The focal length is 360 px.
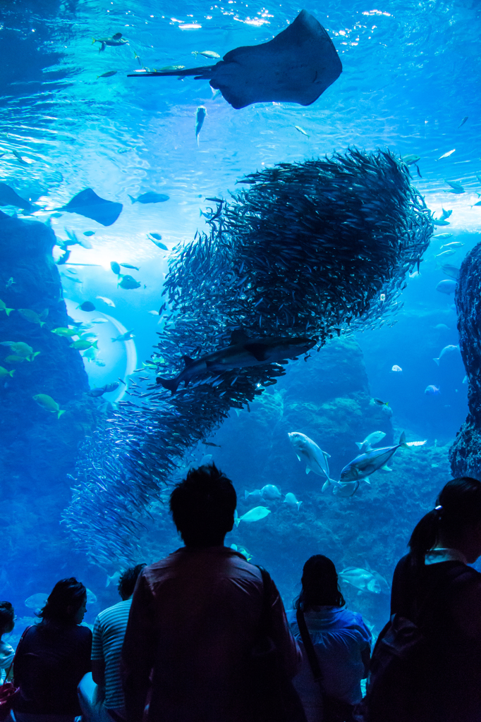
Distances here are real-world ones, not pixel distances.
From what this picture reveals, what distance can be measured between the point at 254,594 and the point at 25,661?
1.92 meters

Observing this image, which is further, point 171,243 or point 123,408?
point 171,243

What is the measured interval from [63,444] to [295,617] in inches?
444

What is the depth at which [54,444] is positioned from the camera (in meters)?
11.4

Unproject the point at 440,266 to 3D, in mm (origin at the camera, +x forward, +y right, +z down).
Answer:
(15203, 8424, -3967)

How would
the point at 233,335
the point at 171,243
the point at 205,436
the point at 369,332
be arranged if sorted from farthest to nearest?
the point at 369,332, the point at 171,243, the point at 205,436, the point at 233,335

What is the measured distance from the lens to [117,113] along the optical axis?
40.8 ft

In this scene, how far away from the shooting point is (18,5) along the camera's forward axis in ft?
26.1

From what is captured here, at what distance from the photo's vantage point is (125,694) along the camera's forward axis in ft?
5.01

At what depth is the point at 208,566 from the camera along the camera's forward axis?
1.45m

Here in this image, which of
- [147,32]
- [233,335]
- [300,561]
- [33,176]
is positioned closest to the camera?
[233,335]

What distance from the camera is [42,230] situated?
508 inches

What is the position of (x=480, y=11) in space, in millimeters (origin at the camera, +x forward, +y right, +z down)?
(9102, 6057, -8814)

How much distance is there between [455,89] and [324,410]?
12.5 m

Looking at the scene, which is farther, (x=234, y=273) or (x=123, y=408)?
(x=123, y=408)

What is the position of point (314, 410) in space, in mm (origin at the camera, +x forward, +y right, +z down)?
(15984, 3296, 2171)

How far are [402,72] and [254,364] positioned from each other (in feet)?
43.3

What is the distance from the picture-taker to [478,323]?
455 centimetres

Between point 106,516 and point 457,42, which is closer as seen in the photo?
point 106,516

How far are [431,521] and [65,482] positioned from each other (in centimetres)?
1172

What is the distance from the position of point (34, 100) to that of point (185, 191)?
29.9 ft

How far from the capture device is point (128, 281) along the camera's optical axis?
13383mm

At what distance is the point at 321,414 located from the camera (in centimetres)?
1570
